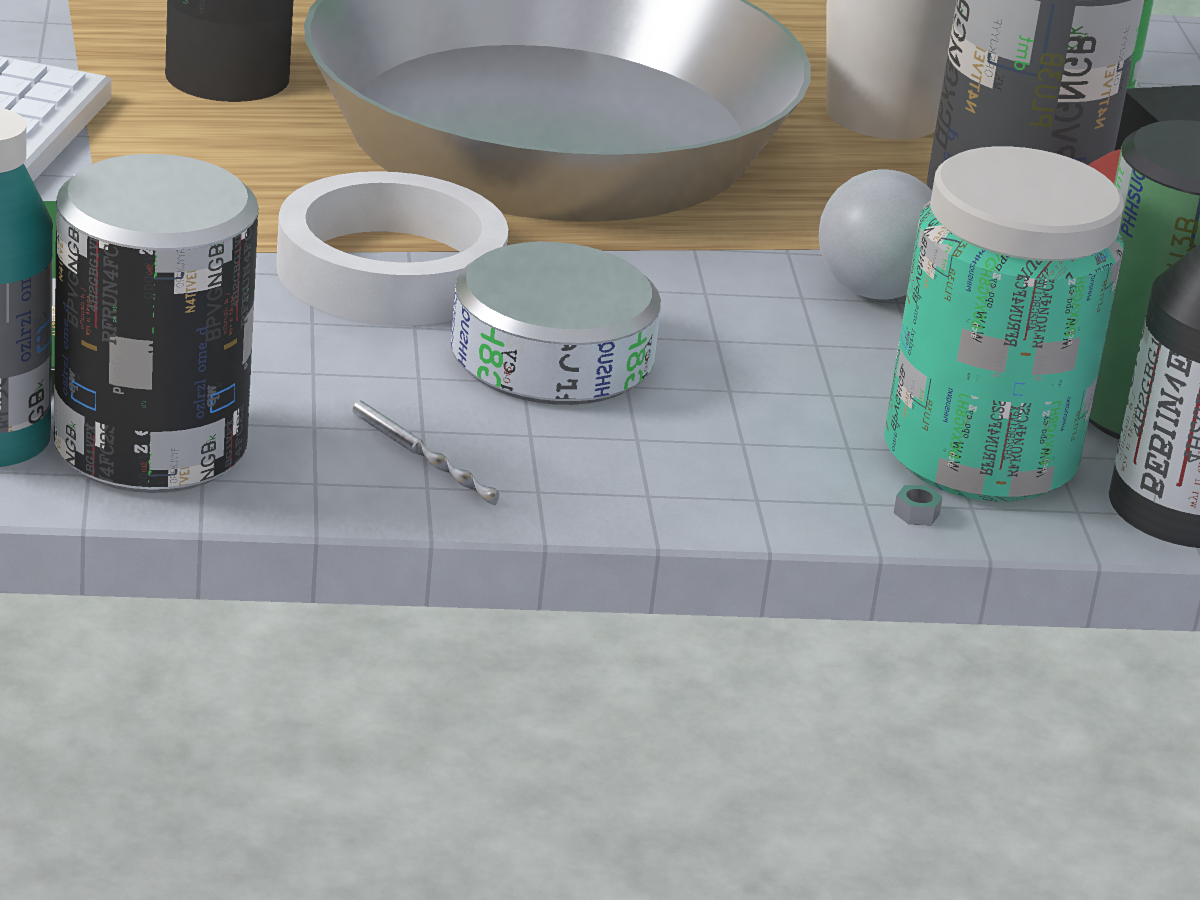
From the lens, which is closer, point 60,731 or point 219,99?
point 219,99

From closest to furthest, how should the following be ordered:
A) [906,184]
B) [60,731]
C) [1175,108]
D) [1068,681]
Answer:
[906,184]
[1175,108]
[60,731]
[1068,681]

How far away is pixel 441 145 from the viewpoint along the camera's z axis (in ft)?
4.550

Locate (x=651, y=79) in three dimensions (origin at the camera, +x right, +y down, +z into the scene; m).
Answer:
(0.026, -0.184, 1.551)

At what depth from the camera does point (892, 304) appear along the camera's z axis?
1.375 meters

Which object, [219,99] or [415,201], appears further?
[219,99]

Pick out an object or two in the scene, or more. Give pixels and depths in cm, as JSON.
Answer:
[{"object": "jar", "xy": [1005, 323], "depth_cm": 119.0}]

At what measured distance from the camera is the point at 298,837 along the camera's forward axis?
2436mm

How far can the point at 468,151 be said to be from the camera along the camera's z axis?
4.534ft

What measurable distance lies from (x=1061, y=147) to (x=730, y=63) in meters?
0.196

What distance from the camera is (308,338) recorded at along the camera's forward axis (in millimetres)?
1297

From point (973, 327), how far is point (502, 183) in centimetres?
28.3

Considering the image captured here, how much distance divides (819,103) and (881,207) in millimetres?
223

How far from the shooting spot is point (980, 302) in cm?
119.0

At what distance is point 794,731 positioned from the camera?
2.624 metres

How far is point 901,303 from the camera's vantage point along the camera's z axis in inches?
54.21

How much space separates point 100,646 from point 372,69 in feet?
3.964

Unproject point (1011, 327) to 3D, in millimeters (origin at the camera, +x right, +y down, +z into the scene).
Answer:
(157, -47, 1191)
